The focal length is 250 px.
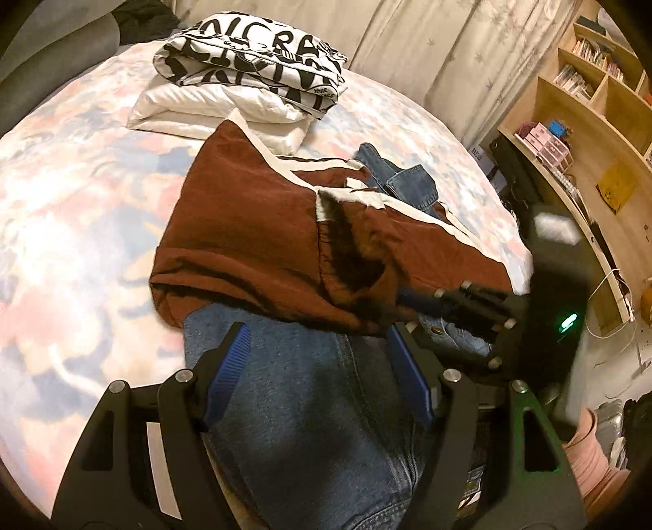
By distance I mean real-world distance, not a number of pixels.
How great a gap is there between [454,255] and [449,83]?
1365 millimetres

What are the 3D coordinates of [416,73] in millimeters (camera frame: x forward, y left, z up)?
(1098, -549, 1078)

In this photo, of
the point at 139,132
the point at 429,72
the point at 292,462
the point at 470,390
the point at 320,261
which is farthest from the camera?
the point at 429,72

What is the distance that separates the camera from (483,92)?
986mm

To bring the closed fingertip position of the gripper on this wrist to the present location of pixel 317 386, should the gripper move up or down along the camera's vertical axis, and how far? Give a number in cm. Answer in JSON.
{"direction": "down", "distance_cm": 5.8}

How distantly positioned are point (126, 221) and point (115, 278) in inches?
2.53

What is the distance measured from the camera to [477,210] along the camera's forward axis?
0.61m

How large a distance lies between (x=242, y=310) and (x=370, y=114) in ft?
2.34

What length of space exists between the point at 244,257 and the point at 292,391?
0.343 ft

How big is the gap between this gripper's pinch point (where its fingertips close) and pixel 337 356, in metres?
0.07

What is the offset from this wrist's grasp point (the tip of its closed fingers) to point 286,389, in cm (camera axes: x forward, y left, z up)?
(3.0, 2.4, -5.7)

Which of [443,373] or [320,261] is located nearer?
[443,373]

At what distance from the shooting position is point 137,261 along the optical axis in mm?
179

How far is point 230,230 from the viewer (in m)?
0.18

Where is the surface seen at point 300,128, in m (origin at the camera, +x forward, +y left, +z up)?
(0.353, 0.033, 0.203)

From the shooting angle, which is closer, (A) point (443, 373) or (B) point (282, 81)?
(A) point (443, 373)

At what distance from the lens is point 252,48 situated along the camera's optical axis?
265mm

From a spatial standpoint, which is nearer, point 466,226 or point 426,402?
point 426,402

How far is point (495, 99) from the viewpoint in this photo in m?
1.00

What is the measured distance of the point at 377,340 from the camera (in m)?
0.21

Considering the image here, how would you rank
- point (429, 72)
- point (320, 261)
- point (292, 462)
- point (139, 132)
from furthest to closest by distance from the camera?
point (429, 72) > point (139, 132) > point (320, 261) > point (292, 462)

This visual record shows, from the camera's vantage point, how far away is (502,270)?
435 millimetres

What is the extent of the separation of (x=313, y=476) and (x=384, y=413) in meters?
0.08

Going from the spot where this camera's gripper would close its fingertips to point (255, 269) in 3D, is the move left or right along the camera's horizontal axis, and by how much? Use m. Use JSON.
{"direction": "left", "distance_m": 0.049}

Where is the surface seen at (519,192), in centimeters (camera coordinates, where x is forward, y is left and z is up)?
(100.1, -104.8, 35.6)

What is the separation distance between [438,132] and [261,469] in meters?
1.22

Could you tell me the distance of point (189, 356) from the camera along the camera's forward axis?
146 millimetres
